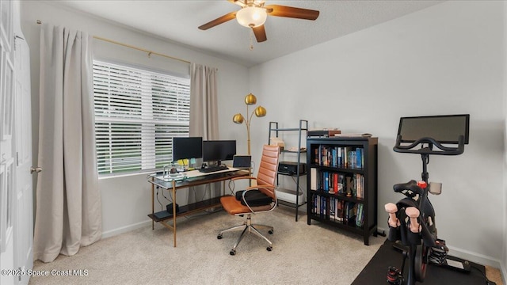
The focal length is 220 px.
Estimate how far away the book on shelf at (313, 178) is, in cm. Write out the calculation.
Edges: (314, 167), (313, 190)
Physical span ≈ 30.2 cm
Apparent span = sqrt((314 - 313)^2 + (190 - 167)^2) = 23 px
Distance from the camera = focal length * physical span / apparent span = 220 * 30.2 / 23 = 288.9 cm
